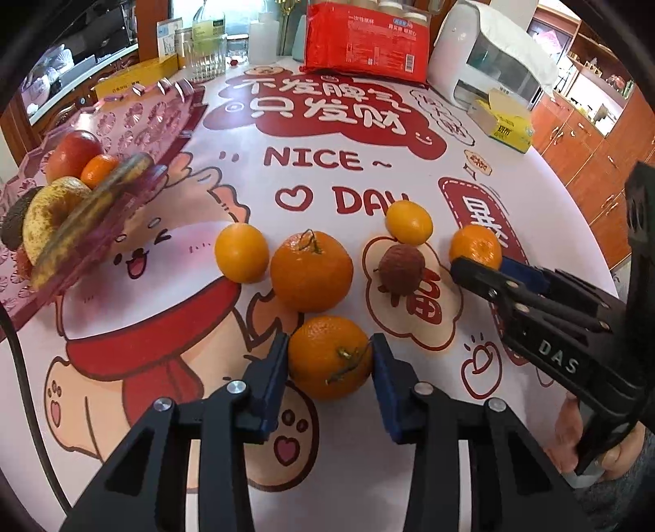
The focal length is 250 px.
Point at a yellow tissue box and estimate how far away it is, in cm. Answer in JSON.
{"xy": [505, 122], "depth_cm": 33.3}
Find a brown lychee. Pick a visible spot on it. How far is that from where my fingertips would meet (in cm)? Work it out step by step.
Where the fingertips would meet: pixel (325, 343), depth ≈ 13.1 cm
Brown lychee: pixel (400, 264), depth ≈ 14.5 cm
Ahead = object depth − fingertip depth = 14.5 − 13.1 = 1.4 cm
Right of the fingertips ≈ 4.4 cm
Down from the fingertips ≈ -4.3 cm
Distance = √(ahead² + right² + down²) = √(1.4² + 4.4² + (-4.3)²) = 6.3 cm
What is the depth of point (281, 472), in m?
0.102
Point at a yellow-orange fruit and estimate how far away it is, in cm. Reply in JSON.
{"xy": [408, 223], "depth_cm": 16.7}
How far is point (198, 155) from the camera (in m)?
0.200
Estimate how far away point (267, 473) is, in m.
0.100
